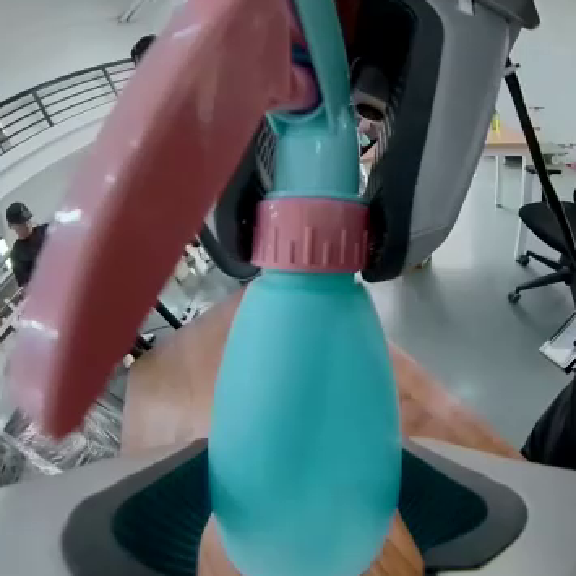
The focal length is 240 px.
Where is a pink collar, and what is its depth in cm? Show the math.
Location: (309, 236)
Endpoints: (308, 272), (312, 197)
Apparent size = sqrt((312 - 308)**2 + (272 - 197)**2) = 75 px
Physical size ~ 1.6 cm
Depth = focal length * physical size / apparent size = 240 * 1.6 / 75 = 5.1 cm
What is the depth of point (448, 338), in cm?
110.8
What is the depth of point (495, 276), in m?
1.218
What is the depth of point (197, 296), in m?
2.625
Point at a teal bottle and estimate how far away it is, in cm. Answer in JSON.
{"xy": [305, 450], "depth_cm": 5.6}
